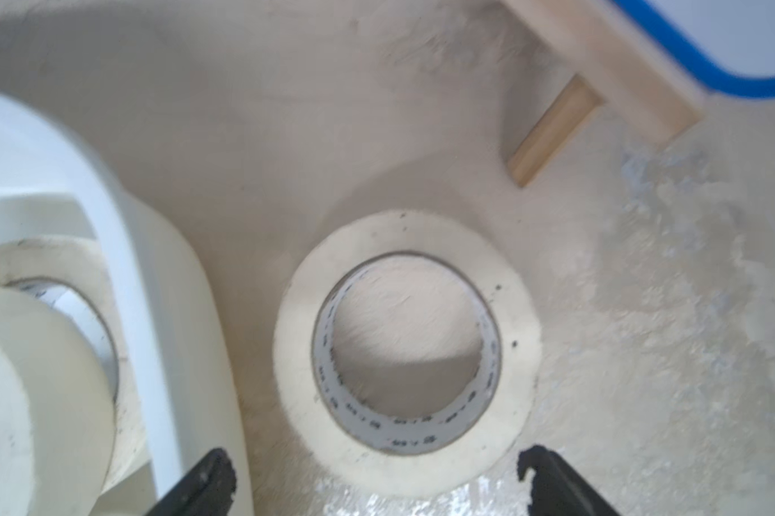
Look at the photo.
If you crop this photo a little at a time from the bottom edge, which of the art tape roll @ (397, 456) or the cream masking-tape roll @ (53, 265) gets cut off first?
the art tape roll

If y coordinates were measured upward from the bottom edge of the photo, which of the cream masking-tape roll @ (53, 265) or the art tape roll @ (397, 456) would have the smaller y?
the art tape roll

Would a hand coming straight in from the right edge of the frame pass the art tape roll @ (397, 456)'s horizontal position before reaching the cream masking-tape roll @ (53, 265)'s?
yes

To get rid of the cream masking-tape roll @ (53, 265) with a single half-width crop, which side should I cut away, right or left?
left

